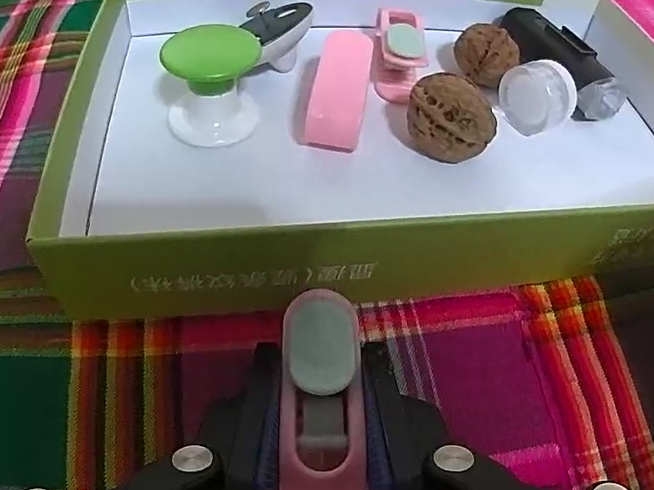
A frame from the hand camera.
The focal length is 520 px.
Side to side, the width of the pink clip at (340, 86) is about 0.017 m.
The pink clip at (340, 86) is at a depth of 0.164 m.
